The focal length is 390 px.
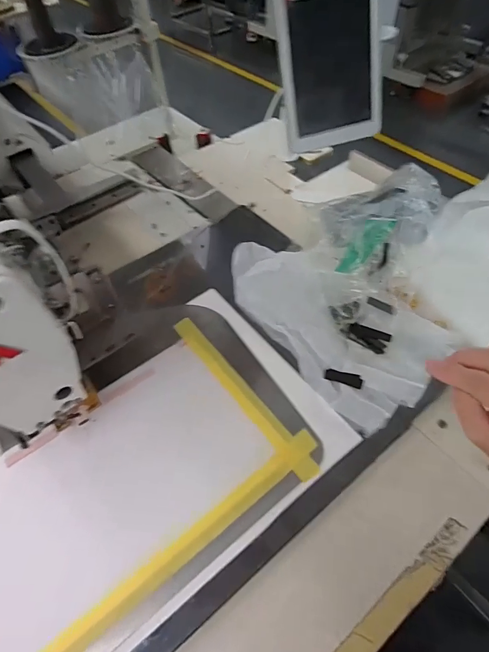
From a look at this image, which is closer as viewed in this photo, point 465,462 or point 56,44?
point 465,462

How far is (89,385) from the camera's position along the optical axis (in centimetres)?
46.7

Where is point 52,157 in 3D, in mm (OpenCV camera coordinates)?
(-382, -335, 780)

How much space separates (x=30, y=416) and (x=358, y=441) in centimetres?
34.2

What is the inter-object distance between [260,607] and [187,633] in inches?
2.73

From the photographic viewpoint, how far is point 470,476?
1.430 ft

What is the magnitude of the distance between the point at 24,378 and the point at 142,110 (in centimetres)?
91.2

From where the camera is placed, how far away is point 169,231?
69.4 centimetres

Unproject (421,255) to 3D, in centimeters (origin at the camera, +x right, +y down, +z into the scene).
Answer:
(24.1, -9.7, 53.5)

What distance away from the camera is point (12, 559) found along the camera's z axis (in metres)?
0.480

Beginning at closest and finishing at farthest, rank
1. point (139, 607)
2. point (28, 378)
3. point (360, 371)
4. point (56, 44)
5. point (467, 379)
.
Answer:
point (467, 379) < point (28, 378) < point (139, 607) < point (360, 371) < point (56, 44)

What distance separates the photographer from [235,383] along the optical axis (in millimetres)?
502

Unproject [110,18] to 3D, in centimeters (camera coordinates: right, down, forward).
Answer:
(-28.9, -66.7, 84.6)

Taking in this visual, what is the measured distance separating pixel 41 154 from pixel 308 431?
0.720m

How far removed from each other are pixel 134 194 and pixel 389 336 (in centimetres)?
48.7

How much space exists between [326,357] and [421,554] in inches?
8.96

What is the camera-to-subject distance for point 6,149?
2.376 feet

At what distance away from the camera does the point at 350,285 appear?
1.708 feet

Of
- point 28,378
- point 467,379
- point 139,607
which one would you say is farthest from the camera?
point 139,607

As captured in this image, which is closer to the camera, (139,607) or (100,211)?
(139,607)

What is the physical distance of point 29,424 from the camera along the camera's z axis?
14.73 inches

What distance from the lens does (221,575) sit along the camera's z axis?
0.379 m
